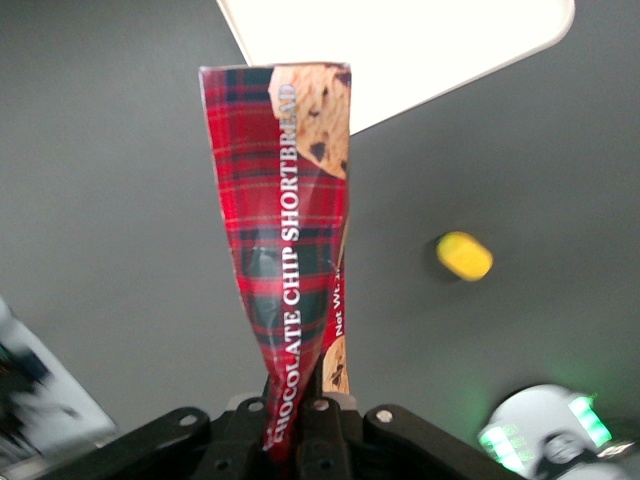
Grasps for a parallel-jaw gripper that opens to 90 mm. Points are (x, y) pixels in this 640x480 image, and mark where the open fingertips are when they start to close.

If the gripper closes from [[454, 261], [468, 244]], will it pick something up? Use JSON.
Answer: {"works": false, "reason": "too_narrow"}

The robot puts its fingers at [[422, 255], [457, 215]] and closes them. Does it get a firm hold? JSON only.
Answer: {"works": false, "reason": "slips"}

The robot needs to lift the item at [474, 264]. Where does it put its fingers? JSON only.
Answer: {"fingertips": [[446, 269], [477, 235]]}

